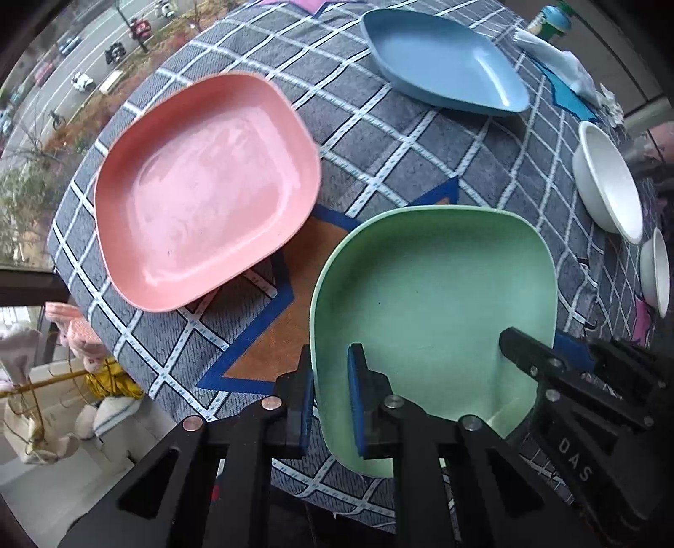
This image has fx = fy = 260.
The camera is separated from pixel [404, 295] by 120 mm.
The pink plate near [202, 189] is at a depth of 128 mm.
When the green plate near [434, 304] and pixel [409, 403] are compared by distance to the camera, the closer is pixel [409, 403].
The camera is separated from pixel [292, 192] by 127 mm.
